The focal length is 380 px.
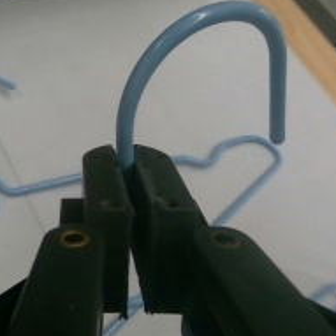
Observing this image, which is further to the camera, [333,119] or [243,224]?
[333,119]

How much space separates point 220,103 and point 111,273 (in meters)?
0.27

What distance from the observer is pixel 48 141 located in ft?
0.80

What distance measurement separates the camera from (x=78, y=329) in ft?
0.16

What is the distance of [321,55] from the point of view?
1.490ft

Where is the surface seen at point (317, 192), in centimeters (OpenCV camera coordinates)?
(11.4, 1.9, 33.1)

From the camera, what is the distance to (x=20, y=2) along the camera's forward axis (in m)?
0.28

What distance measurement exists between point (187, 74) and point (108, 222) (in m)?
0.26

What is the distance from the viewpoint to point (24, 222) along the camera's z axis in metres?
0.21

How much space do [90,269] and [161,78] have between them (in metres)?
0.26

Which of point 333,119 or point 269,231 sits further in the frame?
point 333,119

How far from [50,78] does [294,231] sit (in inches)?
8.23

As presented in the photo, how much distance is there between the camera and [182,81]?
12.53 inches

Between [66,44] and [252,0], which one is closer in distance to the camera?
[66,44]

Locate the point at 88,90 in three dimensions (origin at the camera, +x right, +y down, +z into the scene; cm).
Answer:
(-5.8, -5.7, 27.4)

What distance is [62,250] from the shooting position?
0.07m

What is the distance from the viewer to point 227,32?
0.37 metres

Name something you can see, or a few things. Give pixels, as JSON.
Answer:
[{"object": "blue wire hanger", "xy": [196, 22]}]
